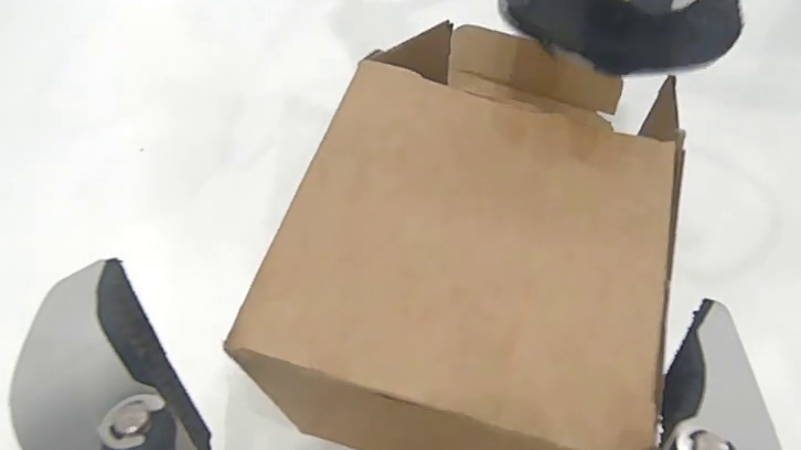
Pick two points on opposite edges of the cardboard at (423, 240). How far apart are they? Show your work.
Physical span ≈ 7.9 cm
Edges: (293, 203), (665, 310)
Span in the image = √((665 - 293)² + (310 - 203)²) = 387 px
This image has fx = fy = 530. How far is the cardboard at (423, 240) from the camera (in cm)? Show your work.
Depth = focal length · physical span / span in the image = 530 · 7.9 / 387 = 10.8 cm
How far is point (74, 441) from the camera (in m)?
0.07
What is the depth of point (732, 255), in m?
0.21
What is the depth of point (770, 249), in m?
0.21
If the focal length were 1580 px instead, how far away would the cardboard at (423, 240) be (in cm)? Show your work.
Depth = focal length · physical span / span in the image = 1580 · 7.9 / 387 = 32.3 cm
